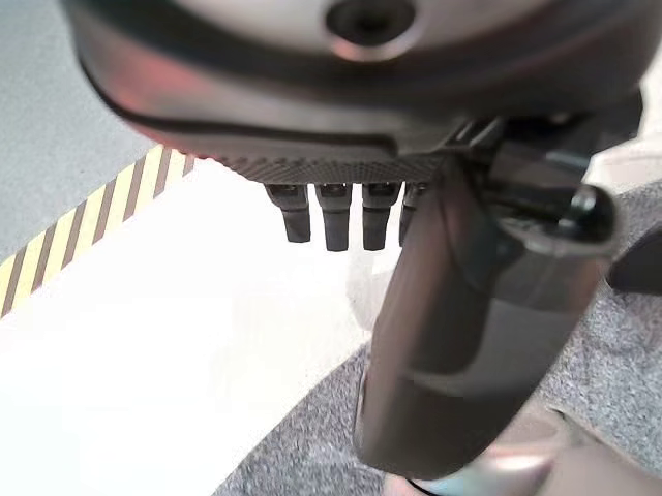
By my estimate, the spot at 583,349 is 46.8 centimetres from the camera.
Along the camera's viewing axis, the spot at 216,461 is 46.5 centimetres out.
Of the two, the spot at 484,172 and the spot at 306,326, the farther is the spot at 306,326.
The z-distance from the camera to the spot at 280,476 is 45.6 centimetres.
Looking through the camera, the spot at 343,219 is about 19.4 centimetres away.
The Euclidean distance from the spot at 306,326 to the spot at 216,461 measures 23.5 centimetres.
